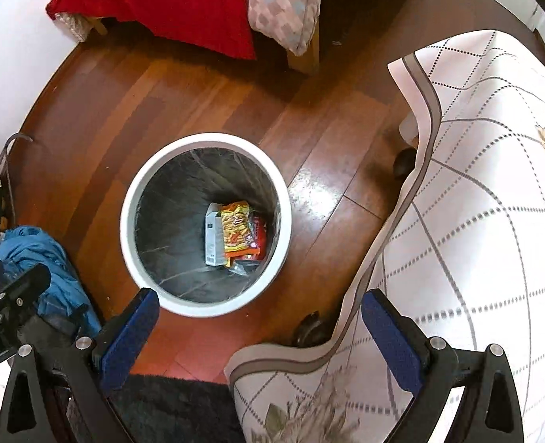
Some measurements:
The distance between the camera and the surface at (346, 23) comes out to 62 cm.
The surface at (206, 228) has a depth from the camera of 48 cm.
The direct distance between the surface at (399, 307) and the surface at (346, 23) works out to 91 cm.
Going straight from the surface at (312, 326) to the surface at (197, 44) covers 82 cm.
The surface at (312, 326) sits 47 cm from the camera.
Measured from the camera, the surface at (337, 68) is 59 cm away.
